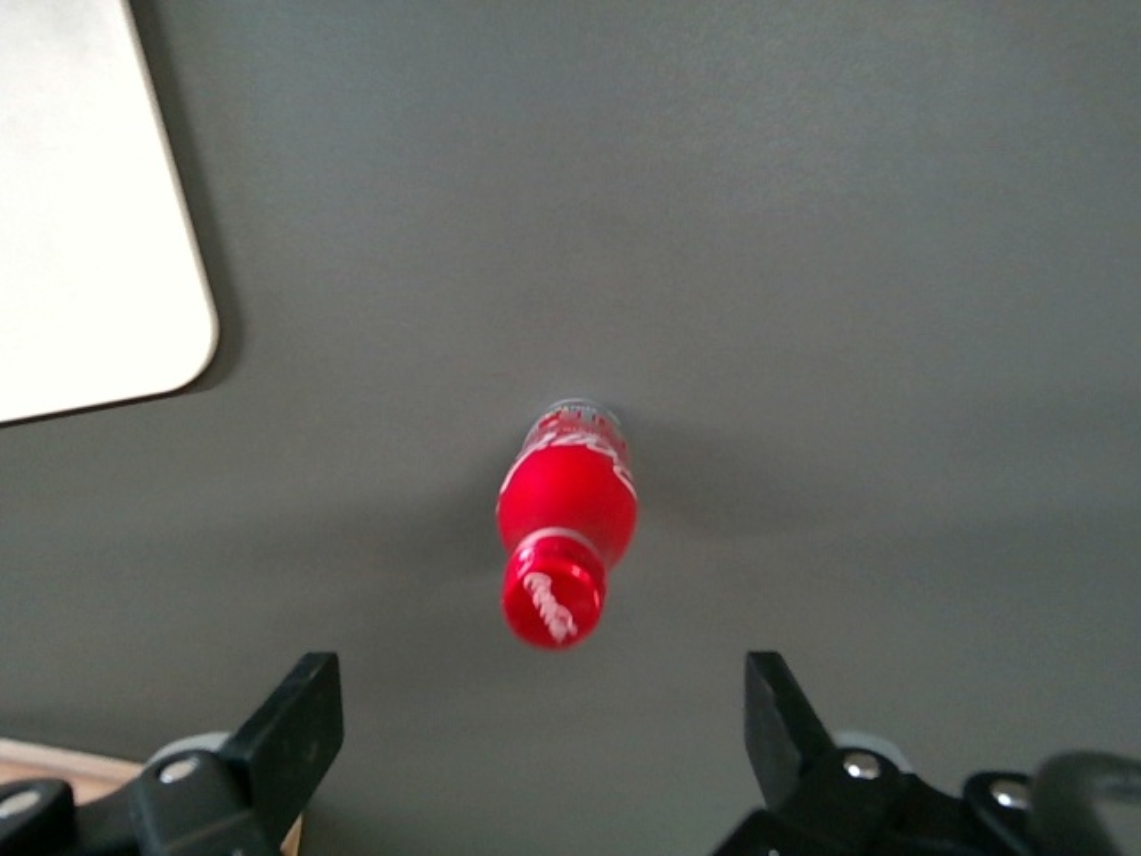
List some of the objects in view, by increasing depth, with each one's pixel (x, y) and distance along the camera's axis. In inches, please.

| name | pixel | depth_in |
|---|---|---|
| red coca-cola bottle | [567, 509] | 7.8 |
| white rectangular board | [106, 295] | 12.8 |
| light wooden object | [90, 776] | 14.9 |

